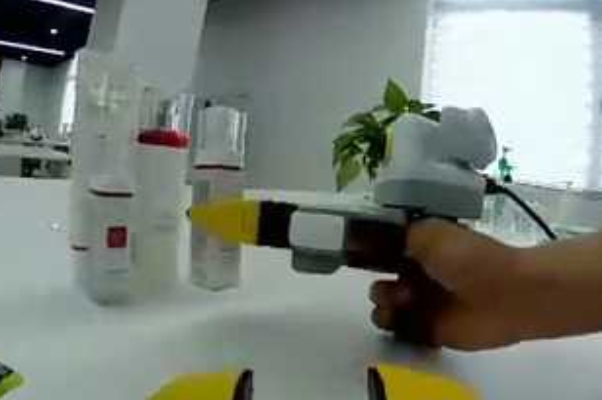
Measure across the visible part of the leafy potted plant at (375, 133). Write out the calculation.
Actual size ≈ 32.3 cm
Edges: (334, 171), (414, 99)
Size in pixels = √((414 − 334)² + (171 − 99)²) = 108 px
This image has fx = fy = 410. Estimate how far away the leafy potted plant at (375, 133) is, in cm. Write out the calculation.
Distance from the camera = focal length × actual size ÷ size in pixels = 410 × 32.3 ÷ 108 = 122.6 cm
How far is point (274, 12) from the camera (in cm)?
337.2
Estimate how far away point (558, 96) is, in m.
2.010
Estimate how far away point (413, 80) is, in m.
2.558
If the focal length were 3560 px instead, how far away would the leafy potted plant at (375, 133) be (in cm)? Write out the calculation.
Distance from the camera = focal length × actual size ÷ size in pixels = 3560 × 32.3 ÷ 108 = 1064.7 cm
